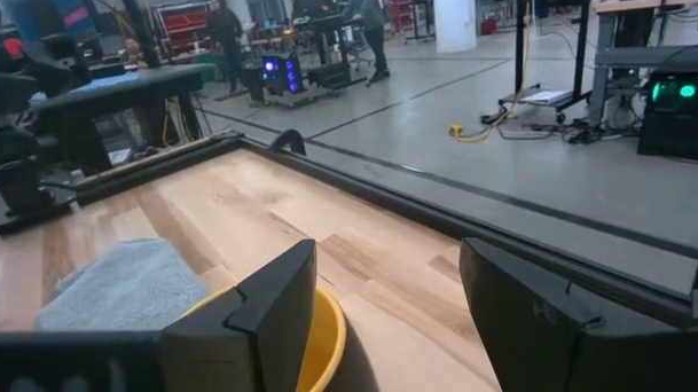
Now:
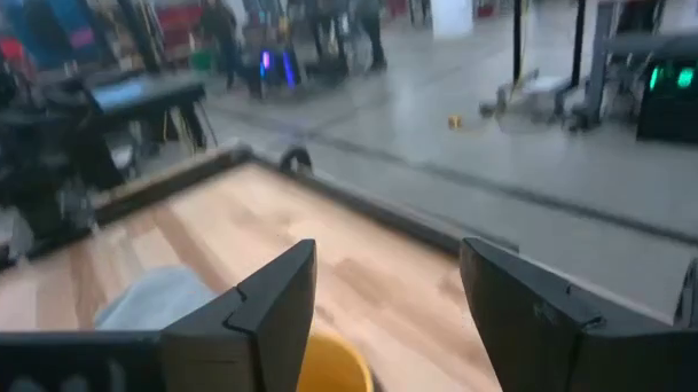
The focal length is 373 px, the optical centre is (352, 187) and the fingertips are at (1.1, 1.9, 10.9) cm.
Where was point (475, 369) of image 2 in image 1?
[466, 344]
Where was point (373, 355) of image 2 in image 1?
[358, 327]
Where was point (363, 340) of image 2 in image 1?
[348, 313]
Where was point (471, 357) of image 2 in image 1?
[464, 332]
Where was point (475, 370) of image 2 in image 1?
[466, 345]
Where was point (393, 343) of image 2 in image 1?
[380, 314]
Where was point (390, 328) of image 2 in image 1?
[377, 301]
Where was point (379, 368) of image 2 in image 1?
[365, 341]
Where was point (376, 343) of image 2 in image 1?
[362, 316]
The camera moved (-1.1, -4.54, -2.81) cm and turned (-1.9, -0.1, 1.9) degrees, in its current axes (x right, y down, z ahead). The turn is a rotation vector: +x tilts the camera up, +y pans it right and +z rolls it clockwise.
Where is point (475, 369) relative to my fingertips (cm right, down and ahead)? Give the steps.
Match in image 1: (466, 344)
Lens distortion: small
With the camera's turn undone = (466, 344) rotated by (1.9, 0.1, -1.9) degrees = (470, 326)
Shift in y = 326 - 369 = -43 px
Pixels from centre = 326 - 187 = 139 px
Depth = (focal length * move down - pixels from centre * move ahead) / shift = (373 * (-4.54) - 139 * (-2.81)) / (-43) = (-1693.42 - (-390.59)) / (-43) = -1302.83 / (-43) = 30.3 cm
Right of the camera ~ 10.1 cm
Down from the camera ~ 14.9 cm
Offset = (right, down, depth) - fingertips = (10.1, 14.9, 30.3) - (1.1, 1.9, 10.9) = (9.0, 13.0, 19.4) cm
Between the fingers? no
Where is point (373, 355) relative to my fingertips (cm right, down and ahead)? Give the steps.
Match in image 1: (358, 327)
Lens distortion: small
With the camera's turn undone = (358, 327) rotated by (1.9, 0.1, -1.9) degrees = (363, 313)
Shift in y = 313 - 355 = -42 px
Pixels from centre = 313 - 187 = 126 px
Depth = (focal length * move down - pixels from centre * move ahead) / shift = (373 * (-4.54) - 126 * (-2.81)) / (-42) = (-1693.42 - (-354.06)) / (-42) = -1339.36 / (-42) = 31.9 cm
Right of the camera = (x - centre x) * depth / focal length = (373 - 352) * 31.9 / 373 = 1.8 cm
Down from the camera = (y - centre y) * depth / focal length = (355 - 187) * 31.9 / 373 = 14.4 cm
Offset = (right, down, depth) - fingertips = (1.8, 14.4, 31.9) - (1.1, 1.9, 10.9) = (0.7, 12.5, 21.0) cm
Between the fingers? no
